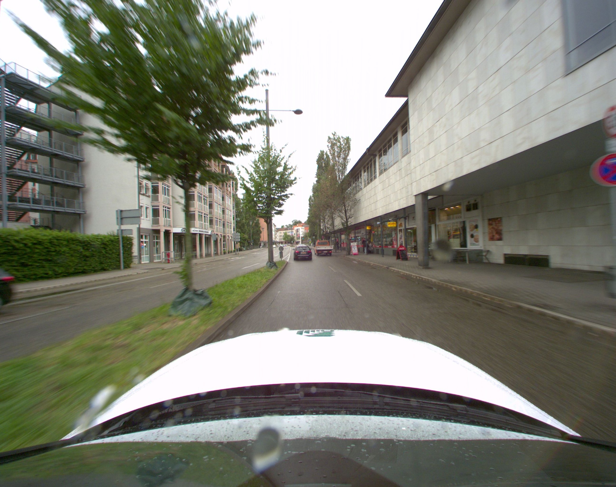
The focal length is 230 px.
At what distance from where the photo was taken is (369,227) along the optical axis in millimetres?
29951

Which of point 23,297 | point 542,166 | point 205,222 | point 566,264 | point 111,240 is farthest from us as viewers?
point 205,222

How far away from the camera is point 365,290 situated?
24.6 ft

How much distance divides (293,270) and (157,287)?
258 inches

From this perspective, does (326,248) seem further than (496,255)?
Yes

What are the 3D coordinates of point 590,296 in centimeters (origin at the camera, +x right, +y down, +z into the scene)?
(631, 121, 522)

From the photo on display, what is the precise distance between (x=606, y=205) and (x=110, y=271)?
88.4 feet

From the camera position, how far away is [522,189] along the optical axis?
1057cm

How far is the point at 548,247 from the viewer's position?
9623mm

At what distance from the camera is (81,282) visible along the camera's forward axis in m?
12.7

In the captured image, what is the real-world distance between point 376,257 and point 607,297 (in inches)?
629

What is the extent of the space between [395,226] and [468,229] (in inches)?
314

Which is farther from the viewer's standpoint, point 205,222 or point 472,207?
point 205,222

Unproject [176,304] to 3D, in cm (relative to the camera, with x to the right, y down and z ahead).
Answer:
(-284, 129, 481)

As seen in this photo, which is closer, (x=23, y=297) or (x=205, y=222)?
(x=23, y=297)

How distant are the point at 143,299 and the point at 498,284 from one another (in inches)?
430

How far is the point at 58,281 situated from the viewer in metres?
12.6

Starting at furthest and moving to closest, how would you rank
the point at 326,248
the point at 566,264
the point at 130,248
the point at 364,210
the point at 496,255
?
the point at 326,248 → the point at 364,210 → the point at 130,248 → the point at 496,255 → the point at 566,264

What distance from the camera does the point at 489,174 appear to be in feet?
29.2

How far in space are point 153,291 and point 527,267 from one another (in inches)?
590

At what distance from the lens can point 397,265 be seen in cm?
1421

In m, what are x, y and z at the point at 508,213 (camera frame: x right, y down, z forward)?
(9.64, -1.37, 11.30)

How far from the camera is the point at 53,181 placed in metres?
22.9
